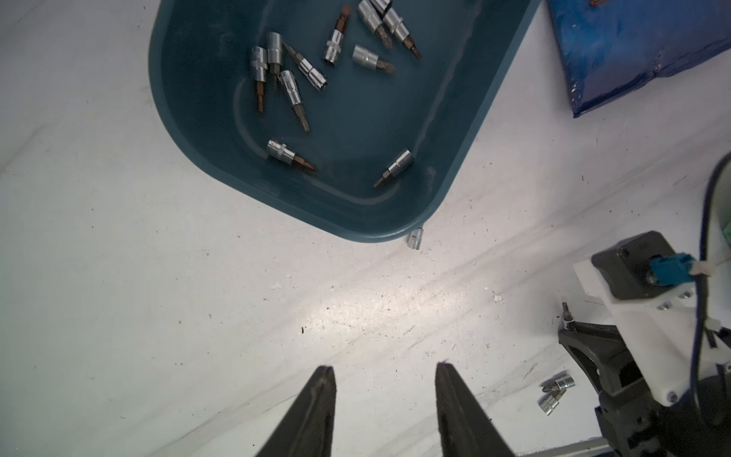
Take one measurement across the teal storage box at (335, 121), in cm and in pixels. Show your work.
Physical size ≈ 16.4 cm
Endpoints: (162, 121), (482, 121)
Apparent size = 482 - 162 = 320 px
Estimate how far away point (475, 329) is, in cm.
24.9
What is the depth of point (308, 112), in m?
0.189
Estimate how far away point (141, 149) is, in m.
0.183
